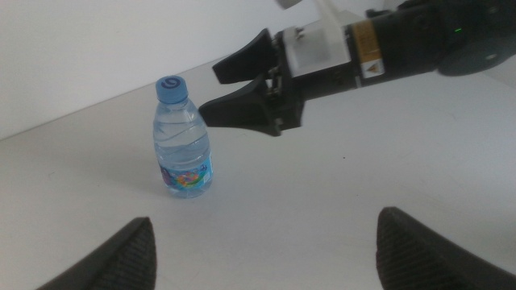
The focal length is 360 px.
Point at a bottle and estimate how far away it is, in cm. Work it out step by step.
Position in the image: (181, 145)
Edges: (153, 140), (207, 132)
Apparent span = √((207 − 153)² + (140 − 132)²) = 55 px
Physical span ≈ 6.3 cm
Distance = focal length × physical span ÷ apparent span = 360 × 6.3 ÷ 55 = 41.2 cm
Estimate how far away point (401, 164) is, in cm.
51.9
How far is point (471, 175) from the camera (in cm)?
50.2
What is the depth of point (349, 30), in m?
0.28
